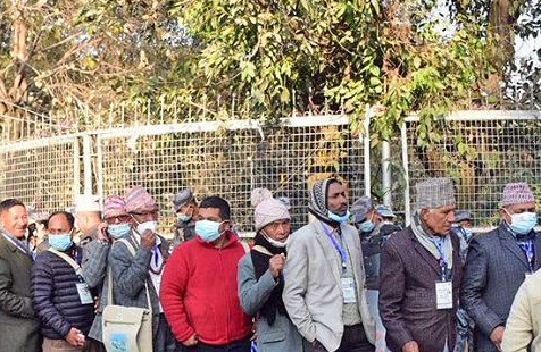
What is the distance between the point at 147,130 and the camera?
10.2m

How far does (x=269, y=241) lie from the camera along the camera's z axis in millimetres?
5968

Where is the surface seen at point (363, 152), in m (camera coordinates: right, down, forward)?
(1.00, -0.25, 9.67)

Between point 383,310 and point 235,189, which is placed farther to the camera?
point 235,189

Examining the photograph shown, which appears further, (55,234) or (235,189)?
(235,189)

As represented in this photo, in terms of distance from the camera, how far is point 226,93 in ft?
35.5

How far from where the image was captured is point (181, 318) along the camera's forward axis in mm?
6105

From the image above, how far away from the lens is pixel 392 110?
31.4 ft

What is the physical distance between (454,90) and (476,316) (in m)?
4.71

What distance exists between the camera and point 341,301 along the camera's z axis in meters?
5.78

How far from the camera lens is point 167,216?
10209 millimetres

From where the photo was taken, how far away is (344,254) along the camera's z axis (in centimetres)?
592

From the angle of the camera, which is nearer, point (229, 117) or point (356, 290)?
point (356, 290)

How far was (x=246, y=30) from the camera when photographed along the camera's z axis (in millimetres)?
9819

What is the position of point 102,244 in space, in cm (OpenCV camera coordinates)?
(-125, 51, 656)

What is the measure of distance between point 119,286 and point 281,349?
1.29 metres

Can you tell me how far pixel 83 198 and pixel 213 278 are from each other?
5.02 ft

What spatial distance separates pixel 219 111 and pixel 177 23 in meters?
4.06

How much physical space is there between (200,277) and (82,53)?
11797 mm

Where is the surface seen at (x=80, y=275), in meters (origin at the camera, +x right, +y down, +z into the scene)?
(-1.42, 0.74, 6.58)

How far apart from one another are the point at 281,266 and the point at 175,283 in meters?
0.88
